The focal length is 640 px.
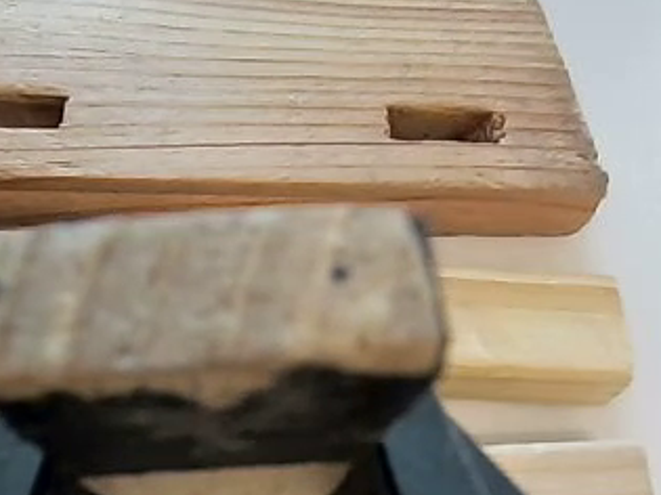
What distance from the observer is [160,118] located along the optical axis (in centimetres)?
17.6

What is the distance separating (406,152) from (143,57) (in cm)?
8.1

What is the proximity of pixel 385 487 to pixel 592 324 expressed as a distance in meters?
0.124

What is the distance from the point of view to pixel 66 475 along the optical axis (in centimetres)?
6.6

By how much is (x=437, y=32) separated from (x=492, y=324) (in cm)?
10.4

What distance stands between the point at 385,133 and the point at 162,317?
0.150m

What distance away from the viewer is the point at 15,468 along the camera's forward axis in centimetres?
6.3

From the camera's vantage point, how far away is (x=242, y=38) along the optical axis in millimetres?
200

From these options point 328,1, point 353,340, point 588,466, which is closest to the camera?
point 353,340

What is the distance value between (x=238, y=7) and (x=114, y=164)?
0.074 meters

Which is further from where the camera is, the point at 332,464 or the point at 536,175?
the point at 536,175

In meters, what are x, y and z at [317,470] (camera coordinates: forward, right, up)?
(0.069, -0.001, -0.025)

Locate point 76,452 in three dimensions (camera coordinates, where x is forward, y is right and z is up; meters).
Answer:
(0.056, -0.024, -0.019)

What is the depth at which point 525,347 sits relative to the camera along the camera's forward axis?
16.5 centimetres

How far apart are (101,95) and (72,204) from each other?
0.035 metres

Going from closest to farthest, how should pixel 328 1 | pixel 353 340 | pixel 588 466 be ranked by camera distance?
pixel 353 340
pixel 588 466
pixel 328 1

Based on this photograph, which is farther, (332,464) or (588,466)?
(588,466)

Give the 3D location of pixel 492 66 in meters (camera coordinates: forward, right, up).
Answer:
(0.217, 0.050, 0.056)

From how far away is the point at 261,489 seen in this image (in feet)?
0.240

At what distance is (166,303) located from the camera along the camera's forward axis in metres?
0.051

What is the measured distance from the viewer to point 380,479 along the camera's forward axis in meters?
0.067

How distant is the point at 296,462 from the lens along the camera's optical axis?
0.214 ft

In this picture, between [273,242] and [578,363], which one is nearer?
[273,242]
